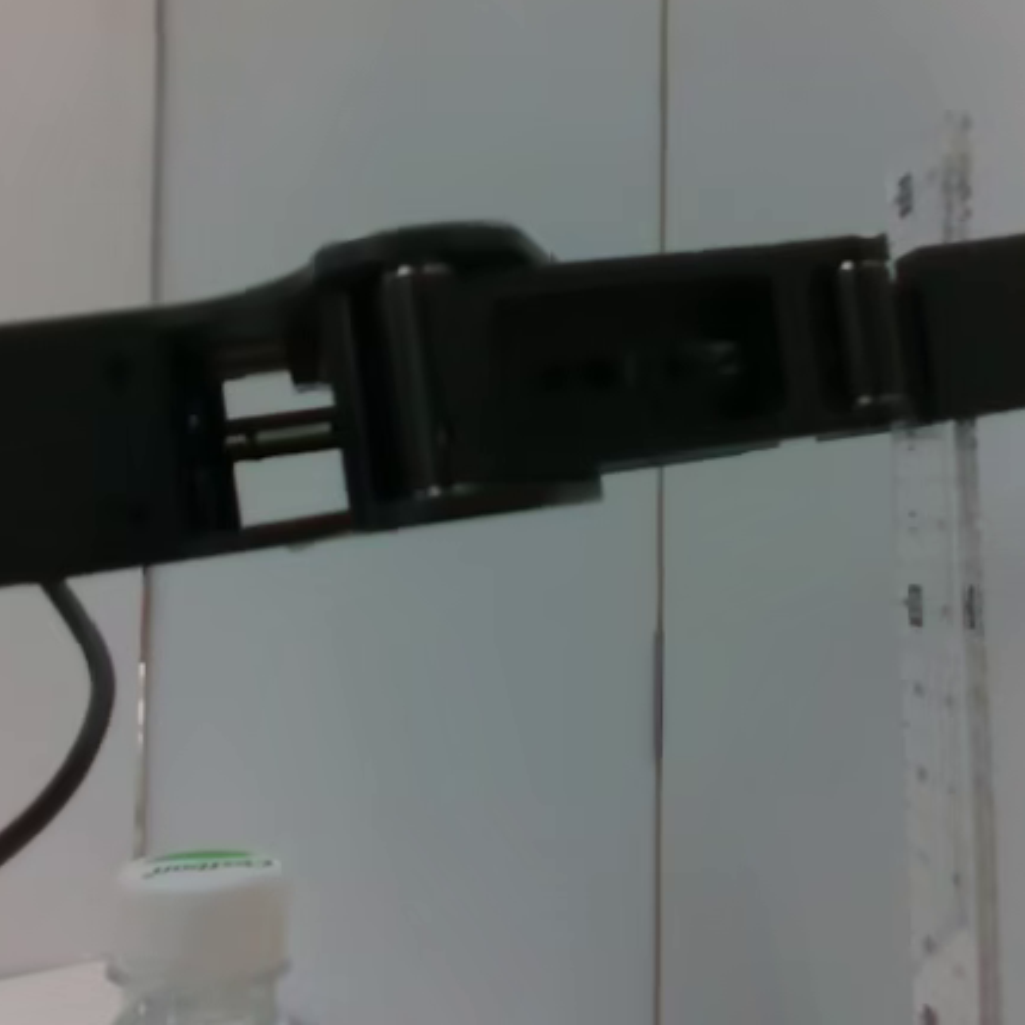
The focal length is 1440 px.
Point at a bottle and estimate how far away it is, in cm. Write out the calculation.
Location: (199, 930)
Opposite edges: (113, 937), (287, 937)
Apparent size = 287 - 113 = 174 px
Physical size ≈ 3.1 cm
Depth = focal length × physical size / apparent size = 1440 × 3.1 / 174 = 25.7 cm
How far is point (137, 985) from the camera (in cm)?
26.0
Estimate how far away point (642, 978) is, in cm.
54.2
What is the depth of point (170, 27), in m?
0.826
